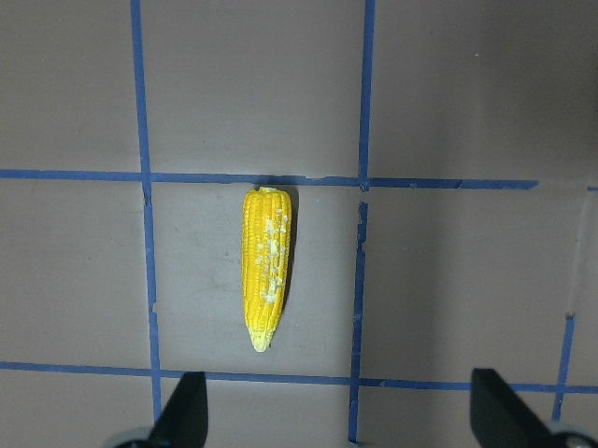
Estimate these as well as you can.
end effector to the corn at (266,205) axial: 281 millimeters
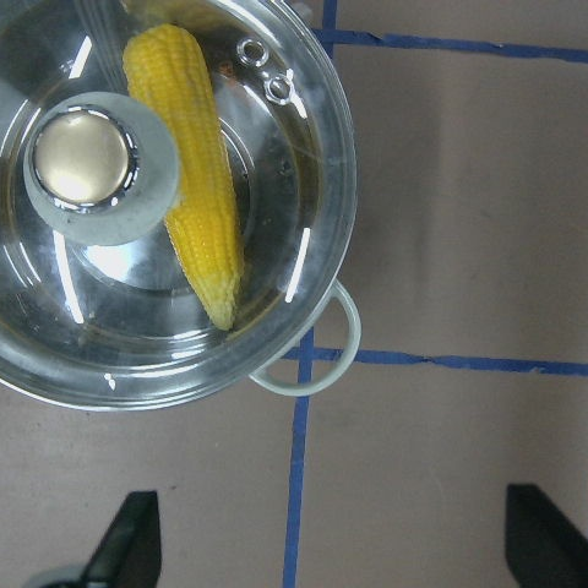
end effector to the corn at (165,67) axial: 183 millimeters
